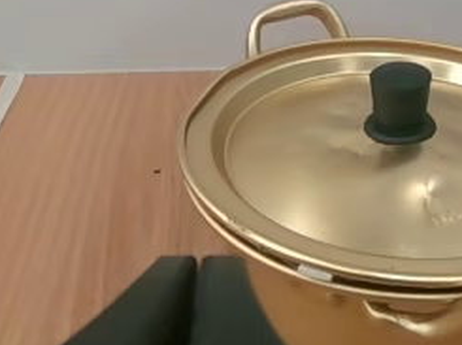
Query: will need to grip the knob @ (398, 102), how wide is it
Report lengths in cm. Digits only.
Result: 2.1
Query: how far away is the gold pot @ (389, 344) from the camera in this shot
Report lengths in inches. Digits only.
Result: 9.8
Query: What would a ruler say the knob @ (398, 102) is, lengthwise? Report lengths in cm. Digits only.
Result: 3.2
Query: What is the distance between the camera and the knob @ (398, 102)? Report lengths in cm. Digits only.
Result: 27.6
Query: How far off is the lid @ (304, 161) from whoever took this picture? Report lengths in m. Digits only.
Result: 0.278
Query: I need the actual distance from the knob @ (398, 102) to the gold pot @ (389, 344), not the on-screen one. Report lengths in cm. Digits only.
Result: 8.7
